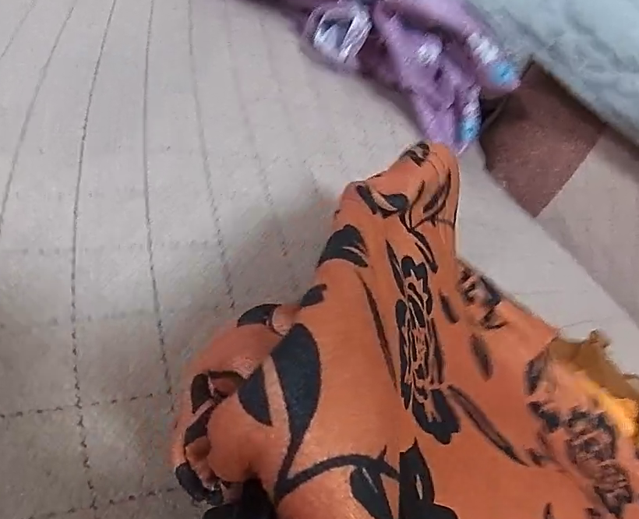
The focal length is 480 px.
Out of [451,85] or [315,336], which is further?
[451,85]

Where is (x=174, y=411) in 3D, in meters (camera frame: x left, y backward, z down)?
(0.052, -0.158, 0.052)

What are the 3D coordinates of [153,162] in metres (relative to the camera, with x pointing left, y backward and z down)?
(0.086, -0.238, -0.053)

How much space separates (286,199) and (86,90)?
140 mm

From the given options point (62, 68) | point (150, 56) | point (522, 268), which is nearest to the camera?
point (62, 68)

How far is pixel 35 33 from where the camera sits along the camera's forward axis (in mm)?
270

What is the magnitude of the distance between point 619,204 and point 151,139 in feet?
1.567

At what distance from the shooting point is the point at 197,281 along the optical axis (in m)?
0.202

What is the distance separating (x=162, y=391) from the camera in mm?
161

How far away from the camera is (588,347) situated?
0.949 ft

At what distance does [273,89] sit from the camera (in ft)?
1.144

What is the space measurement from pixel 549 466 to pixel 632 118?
0.371 meters

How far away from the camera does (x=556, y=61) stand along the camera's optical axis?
39.7 cm

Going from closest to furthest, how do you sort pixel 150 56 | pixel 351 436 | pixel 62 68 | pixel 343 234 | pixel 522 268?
pixel 351 436, pixel 343 234, pixel 62 68, pixel 150 56, pixel 522 268

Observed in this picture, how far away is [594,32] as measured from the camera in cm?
37.1

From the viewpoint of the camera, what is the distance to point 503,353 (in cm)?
24.6

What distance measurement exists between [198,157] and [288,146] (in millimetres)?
72

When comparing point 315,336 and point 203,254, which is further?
point 203,254

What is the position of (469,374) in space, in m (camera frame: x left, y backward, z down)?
(-0.072, -0.216, 0.053)

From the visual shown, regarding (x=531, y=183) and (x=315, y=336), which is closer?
(x=315, y=336)

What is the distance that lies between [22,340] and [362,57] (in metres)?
0.367

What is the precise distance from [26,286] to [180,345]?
66 millimetres

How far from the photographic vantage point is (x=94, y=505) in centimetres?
12.2
